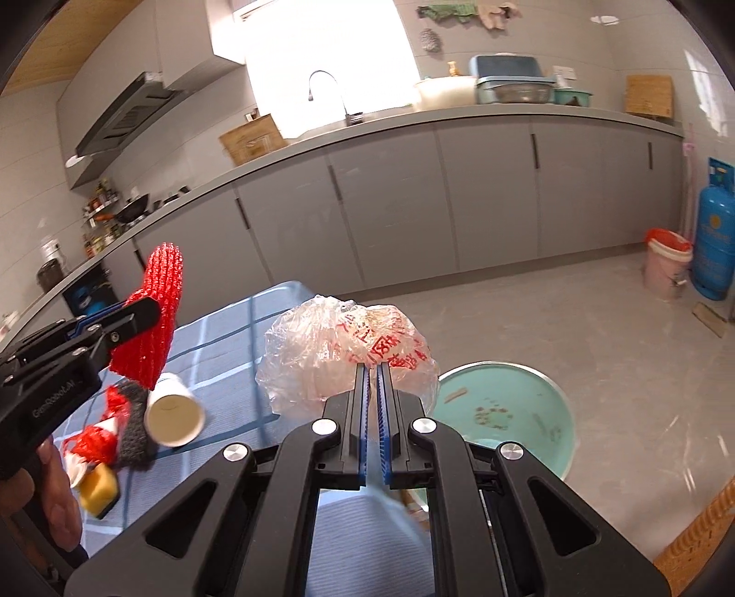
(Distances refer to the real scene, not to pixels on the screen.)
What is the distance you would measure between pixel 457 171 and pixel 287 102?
1.073 metres

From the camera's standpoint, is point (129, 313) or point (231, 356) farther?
point (231, 356)

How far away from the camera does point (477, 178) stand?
971 mm

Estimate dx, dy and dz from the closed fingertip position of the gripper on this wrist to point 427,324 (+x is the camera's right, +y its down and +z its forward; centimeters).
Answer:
(23.1, 5.3, 96.2)

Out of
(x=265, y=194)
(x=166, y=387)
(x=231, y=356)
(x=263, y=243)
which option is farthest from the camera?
(x=263, y=243)

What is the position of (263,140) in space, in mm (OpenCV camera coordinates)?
(-567, -873, 1278)

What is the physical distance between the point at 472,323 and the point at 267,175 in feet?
3.270

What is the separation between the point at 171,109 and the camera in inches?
48.78

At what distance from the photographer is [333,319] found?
0.132 metres

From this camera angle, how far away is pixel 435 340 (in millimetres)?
1008

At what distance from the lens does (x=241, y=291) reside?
1.325 meters

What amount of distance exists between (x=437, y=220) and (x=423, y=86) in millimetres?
551

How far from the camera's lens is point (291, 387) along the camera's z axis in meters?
0.124

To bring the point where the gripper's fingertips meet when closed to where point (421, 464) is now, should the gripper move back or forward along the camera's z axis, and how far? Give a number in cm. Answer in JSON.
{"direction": "back", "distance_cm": 6.3}

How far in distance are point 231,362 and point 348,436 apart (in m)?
0.332

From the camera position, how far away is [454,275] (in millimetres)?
1221

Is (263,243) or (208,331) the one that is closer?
(208,331)

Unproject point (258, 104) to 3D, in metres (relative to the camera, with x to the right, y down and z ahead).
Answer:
(-0.645, -1.159, 1.281)

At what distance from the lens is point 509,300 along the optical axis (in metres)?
1.073

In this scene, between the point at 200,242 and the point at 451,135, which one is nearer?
the point at 451,135

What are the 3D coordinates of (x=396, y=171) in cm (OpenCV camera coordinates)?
(10.6, -49.3, 98.7)

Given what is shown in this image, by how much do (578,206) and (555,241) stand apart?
0.208 meters

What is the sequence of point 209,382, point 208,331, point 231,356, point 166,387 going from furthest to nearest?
1. point 208,331
2. point 231,356
3. point 209,382
4. point 166,387

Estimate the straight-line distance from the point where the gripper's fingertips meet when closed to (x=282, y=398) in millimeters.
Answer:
44

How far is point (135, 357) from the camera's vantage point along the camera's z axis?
122mm

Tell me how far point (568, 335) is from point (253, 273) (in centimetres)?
135.1

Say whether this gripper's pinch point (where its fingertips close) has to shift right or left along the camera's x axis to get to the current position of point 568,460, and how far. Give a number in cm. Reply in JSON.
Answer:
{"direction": "right", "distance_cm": 21.6}
